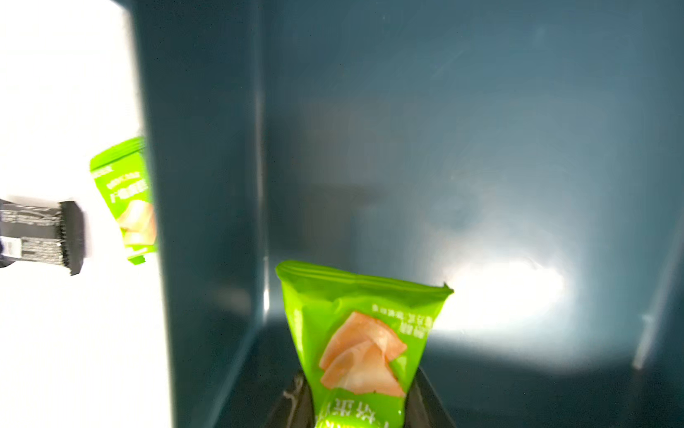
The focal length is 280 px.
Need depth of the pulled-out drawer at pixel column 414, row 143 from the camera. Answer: 0.146 m.
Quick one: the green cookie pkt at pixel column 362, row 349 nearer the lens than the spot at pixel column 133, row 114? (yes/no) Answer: Yes.
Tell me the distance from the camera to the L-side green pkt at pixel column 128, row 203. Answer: 0.203 m.
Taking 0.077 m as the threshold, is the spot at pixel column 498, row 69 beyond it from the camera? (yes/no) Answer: Yes.
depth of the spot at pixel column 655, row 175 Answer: 0.138 m.
